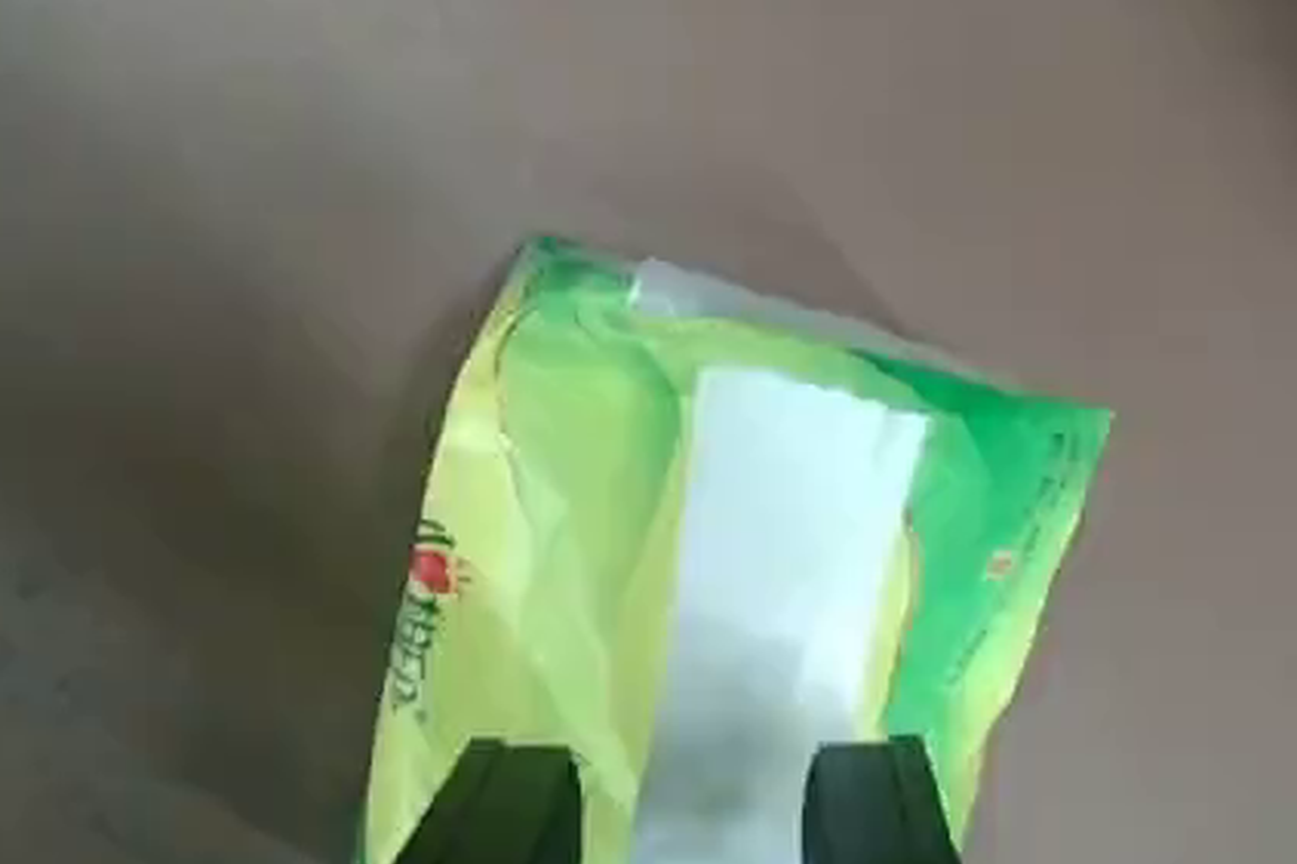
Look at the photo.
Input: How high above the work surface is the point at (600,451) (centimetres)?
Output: About 5.0 centimetres.
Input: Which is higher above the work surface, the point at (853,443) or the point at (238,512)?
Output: The point at (853,443).
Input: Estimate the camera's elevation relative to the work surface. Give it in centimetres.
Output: About 22.5 centimetres.
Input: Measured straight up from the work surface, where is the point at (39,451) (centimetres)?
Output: About 0.0 centimetres.
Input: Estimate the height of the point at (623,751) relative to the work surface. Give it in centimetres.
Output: About 5.9 centimetres.
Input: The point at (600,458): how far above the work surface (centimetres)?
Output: About 5.0 centimetres.
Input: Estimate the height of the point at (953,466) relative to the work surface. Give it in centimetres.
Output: About 6.2 centimetres.
